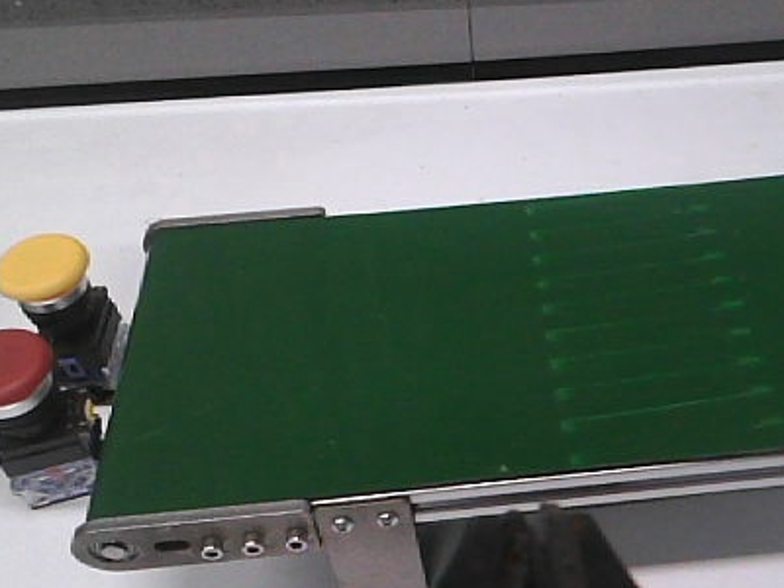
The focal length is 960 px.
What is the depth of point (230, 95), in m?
0.615
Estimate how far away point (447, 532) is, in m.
0.399
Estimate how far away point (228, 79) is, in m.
0.611
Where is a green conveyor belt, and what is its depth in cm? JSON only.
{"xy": [434, 347], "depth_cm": 37.6}
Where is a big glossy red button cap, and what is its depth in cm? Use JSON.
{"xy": [2, 367], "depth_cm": 36.5}
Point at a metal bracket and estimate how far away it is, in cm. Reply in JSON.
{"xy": [367, 538], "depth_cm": 34.5}
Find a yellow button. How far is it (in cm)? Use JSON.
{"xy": [42, 269], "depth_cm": 40.0}
